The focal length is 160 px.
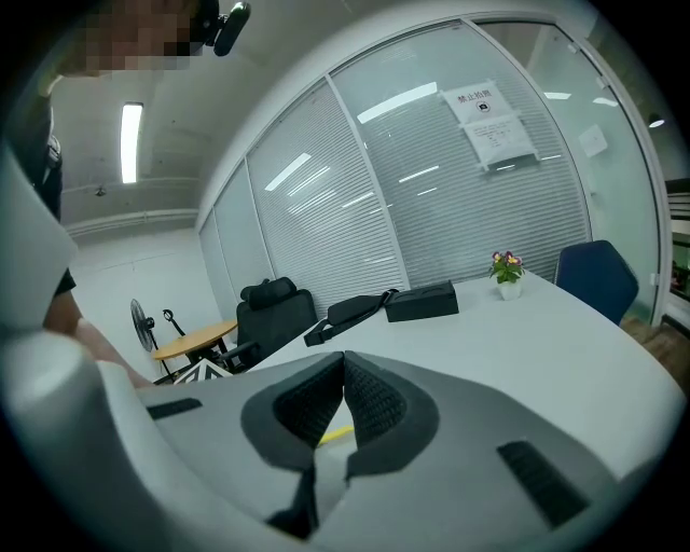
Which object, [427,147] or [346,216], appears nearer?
[427,147]

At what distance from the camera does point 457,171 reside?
0.591 m

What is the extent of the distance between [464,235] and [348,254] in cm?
62.8

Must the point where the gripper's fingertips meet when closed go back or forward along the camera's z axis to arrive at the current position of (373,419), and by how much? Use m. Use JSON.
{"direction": "back", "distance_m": 0.041}

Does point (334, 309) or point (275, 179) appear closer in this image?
point (334, 309)

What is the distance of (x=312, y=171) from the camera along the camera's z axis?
0.967 m

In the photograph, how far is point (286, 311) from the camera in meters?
1.095

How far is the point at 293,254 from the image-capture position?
3.955ft

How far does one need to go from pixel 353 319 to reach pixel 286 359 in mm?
312

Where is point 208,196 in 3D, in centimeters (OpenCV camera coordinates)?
(-205.4, -117.2, 189.2)

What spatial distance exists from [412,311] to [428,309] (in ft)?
0.176

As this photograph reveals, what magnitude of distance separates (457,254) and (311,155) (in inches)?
42.36

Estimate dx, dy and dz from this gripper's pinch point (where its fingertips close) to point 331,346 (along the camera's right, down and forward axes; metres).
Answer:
(-0.037, 0.194, 0.416)

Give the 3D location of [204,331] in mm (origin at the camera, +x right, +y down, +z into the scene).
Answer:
(-1542, 633, 1404)

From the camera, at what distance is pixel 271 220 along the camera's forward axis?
1.257 meters

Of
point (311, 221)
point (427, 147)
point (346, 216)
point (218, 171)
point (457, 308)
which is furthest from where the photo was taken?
point (218, 171)

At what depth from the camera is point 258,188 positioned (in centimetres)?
126.9

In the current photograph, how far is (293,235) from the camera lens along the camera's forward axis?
1163 millimetres

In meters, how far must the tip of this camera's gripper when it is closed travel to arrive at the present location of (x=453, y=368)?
0.300

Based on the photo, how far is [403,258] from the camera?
817 millimetres

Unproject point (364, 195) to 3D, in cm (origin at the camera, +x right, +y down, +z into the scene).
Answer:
(11.3, -43.3, 84.1)

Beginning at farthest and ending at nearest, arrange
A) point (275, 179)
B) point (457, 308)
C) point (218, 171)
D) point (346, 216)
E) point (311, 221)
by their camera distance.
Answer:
point (218, 171) > point (275, 179) > point (311, 221) > point (346, 216) > point (457, 308)

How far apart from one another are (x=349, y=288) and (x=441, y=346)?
2.354ft

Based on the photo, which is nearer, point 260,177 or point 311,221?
point 311,221

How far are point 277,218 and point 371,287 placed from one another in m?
0.913

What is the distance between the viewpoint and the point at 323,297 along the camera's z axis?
1.143 m

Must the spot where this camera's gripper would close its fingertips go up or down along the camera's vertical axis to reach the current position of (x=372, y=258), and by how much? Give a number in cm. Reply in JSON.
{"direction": "up", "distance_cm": 14.3}
